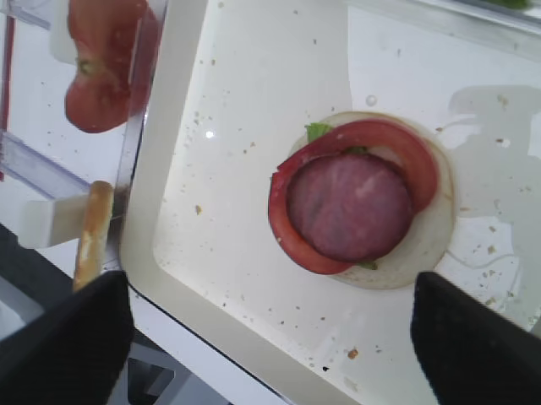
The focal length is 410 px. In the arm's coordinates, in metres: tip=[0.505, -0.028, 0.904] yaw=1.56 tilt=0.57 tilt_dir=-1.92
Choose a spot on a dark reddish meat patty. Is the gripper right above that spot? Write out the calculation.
Dark reddish meat patty: at (350, 208)
Where the gripper would land: (368, 229)
Gap right in the image: about -0.009 m
Gap up in the image: about 0.009 m
Image right, in the arm's axes = (cos(yaw), sin(yaw)) = (cos(1.56), sin(1.56)) = (0.011, 1.000)
Image up, in the arm's axes = (-sin(yaw), cos(yaw)) = (-1.000, 0.011)
Move = gap right * image right + gap up * image up = -0.009 * (0.011, 1.000) + 0.009 * (-1.000, 0.011) = (-0.009, -0.009) m
Target = tip + move = (0.505, -0.028) + (-0.009, -0.009) = (0.496, -0.037) m
Distance to move = sqrt((-0.009)^2 + (-0.009)^2) = 0.013 m
Lined up (within 0.02 m)? 0.013 < 0.02, so yes
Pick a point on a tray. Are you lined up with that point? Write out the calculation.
Tray: at (275, 67)
Where the gripper would land: (368, 229)
Gap right in the image: about -0.070 m
Gap up in the image: about 0.078 m
Image right, in the arm's axes = (cos(yaw), sin(yaw)) = (cos(1.56), sin(1.56)) = (0.011, 1.000)
Image up, in the arm's axes = (-sin(yaw), cos(yaw)) = (-1.000, 0.011)
Move = gap right * image right + gap up * image up = -0.070 * (0.011, 1.000) + 0.078 * (-1.000, 0.011) = (-0.079, -0.069) m
Target = tip + move = (0.505, -0.028) + (-0.079, -0.069) = (0.426, -0.097) m
Distance to move = sqrt((-0.079)^2 + (-0.069)^2) = 0.105 m
Lined up (within 0.02 m)? 0.105 >= 0.02, so no
